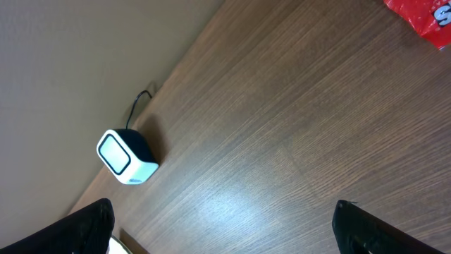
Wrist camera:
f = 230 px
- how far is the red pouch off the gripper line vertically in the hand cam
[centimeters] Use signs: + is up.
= +8.0
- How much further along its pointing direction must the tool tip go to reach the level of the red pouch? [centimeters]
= 21.7
